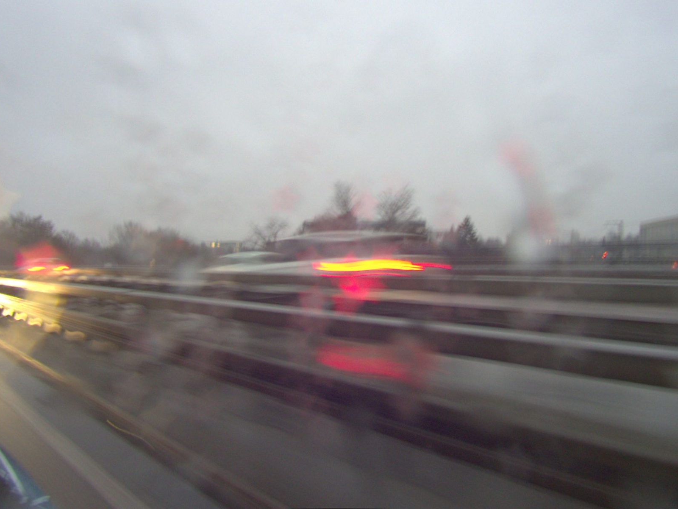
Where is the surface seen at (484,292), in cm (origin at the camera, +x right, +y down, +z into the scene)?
(131, 33, 381)

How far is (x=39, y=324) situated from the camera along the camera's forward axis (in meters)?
8.83

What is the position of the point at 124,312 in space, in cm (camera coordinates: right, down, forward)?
(-466, 123, 920)

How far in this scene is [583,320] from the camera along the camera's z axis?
11.0 ft

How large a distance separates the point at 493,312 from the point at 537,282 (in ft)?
2.58

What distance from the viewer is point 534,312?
3.81 m

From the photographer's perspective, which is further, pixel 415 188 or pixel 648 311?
pixel 415 188

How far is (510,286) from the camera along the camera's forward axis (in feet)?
11.6

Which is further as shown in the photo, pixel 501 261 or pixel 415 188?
pixel 415 188

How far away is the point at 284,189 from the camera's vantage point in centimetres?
276

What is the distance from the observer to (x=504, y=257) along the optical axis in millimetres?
3680

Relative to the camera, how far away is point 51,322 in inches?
358

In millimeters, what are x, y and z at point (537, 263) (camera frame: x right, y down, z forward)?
(1648, 68, 3496)

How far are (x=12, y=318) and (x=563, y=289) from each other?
38.0 ft

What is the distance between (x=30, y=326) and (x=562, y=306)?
9.62 m

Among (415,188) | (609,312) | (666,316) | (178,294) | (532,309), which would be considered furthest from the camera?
(178,294)

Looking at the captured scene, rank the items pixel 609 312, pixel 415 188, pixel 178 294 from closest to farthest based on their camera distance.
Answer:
pixel 609 312, pixel 415 188, pixel 178 294

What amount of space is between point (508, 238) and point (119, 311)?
8547 mm

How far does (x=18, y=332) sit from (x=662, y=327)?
32.5ft

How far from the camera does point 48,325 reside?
342 inches

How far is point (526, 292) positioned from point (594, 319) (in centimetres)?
57

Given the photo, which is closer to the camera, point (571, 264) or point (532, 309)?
point (571, 264)

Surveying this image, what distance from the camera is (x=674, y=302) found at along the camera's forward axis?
9.53 ft
